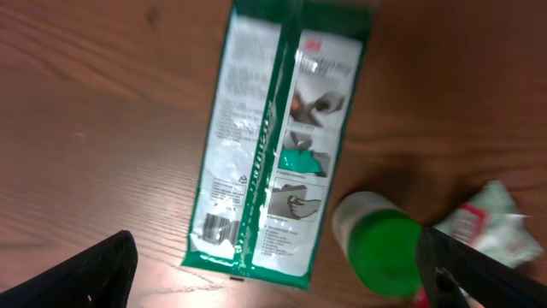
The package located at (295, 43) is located 21.8 cm from the end effector's fingertips.
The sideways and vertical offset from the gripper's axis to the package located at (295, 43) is 2.2 cm right and 5.7 cm up.
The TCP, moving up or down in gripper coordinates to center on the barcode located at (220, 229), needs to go 12.0 cm down.
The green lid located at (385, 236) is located 15.3 cm from the end effector's fingertips.
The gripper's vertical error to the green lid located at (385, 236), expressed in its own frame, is 7.8 cm down.
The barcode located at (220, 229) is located 20.3 cm from the end effector's fingertips.
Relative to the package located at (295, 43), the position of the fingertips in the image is lower.
